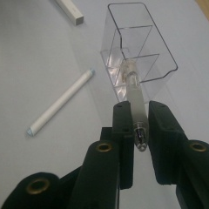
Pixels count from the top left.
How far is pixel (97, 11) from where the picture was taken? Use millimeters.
The image puts pixel (97, 11) at a depth of 406 mm.
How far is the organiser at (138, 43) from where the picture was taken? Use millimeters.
The image puts the organiser at (138, 43) at a depth of 304 mm.
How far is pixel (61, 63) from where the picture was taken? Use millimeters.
The image puts pixel (61, 63) at a depth of 338 mm.
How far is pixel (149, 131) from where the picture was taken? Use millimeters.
The image puts pixel (149, 131) at a depth of 93 mm.
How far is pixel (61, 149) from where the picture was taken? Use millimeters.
The image puts pixel (61, 149) at a depth of 277 mm.
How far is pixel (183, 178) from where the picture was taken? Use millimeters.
The image puts pixel (183, 178) at a depth of 69 mm.
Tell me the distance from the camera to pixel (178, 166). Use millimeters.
Pixel (178, 166) has a depth from the camera of 75 mm.
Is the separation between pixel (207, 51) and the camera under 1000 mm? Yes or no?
Yes.
